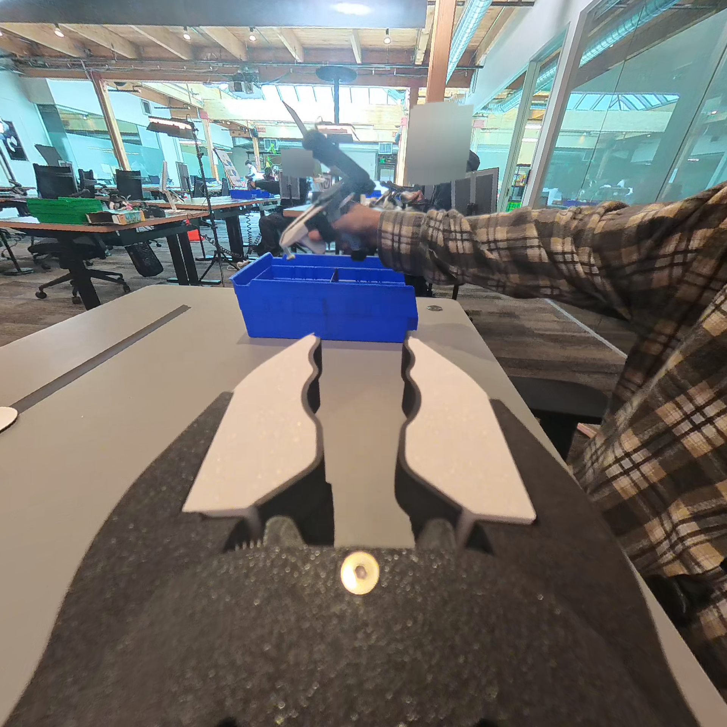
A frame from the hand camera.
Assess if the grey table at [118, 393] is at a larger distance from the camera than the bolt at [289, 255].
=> no
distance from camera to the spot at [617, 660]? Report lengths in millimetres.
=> 44
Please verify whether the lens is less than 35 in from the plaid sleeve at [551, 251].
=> yes
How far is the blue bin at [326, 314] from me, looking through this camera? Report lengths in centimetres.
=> 49.0
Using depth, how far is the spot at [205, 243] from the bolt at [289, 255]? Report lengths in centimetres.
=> 529.3
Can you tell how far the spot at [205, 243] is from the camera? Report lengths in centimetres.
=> 492.3
